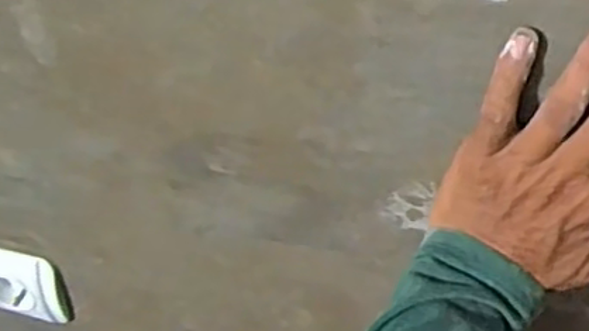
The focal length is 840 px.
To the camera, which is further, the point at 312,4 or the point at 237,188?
the point at 237,188

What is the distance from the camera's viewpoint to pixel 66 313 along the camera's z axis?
26.01 inches

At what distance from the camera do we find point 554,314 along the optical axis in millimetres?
519

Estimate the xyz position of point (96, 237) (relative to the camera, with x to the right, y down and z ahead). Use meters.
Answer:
(-0.136, 0.050, 0.595)

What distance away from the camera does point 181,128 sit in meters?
0.505

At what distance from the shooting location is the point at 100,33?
18.41 inches

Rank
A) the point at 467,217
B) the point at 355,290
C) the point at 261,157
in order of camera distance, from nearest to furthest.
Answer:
1. the point at 467,217
2. the point at 261,157
3. the point at 355,290

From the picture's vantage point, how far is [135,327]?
2.147 ft

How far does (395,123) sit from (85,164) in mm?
203

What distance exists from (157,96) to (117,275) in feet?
0.591

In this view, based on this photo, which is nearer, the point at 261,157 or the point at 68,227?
the point at 261,157

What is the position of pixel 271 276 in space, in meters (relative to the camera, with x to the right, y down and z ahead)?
(-0.016, 0.076, 0.580)

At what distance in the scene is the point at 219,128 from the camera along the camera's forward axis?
494mm

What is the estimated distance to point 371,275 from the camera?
54.4 cm

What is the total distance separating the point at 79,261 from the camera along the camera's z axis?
2.034ft

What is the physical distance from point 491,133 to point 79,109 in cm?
24.0

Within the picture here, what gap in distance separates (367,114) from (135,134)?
145mm

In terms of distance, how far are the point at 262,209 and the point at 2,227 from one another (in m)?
0.197

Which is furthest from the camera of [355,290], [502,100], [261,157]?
[355,290]

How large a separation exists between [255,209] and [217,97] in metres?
0.091

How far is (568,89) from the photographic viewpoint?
38.9 centimetres

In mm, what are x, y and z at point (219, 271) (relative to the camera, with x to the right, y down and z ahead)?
(-52, 74, 593)

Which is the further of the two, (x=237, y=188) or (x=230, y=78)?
(x=237, y=188)
